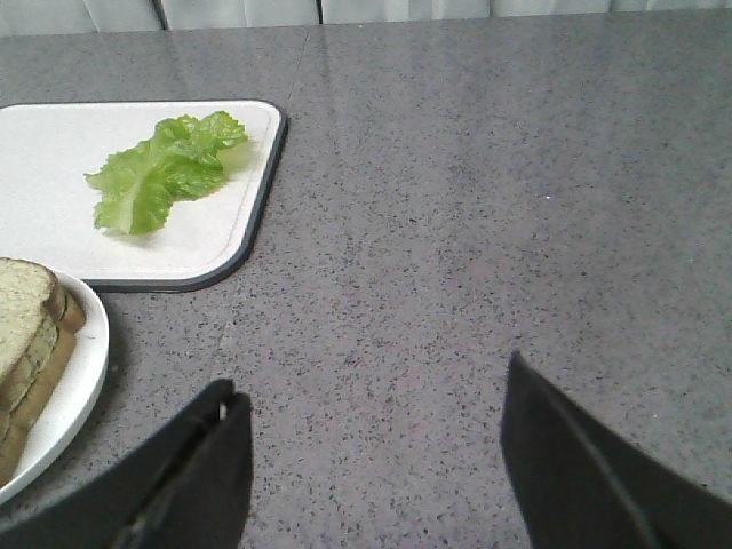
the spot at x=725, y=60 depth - 56cm
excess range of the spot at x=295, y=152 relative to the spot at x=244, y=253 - 10cm
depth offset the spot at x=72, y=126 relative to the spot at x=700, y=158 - 9cm
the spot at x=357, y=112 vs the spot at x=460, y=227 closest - The spot at x=460, y=227
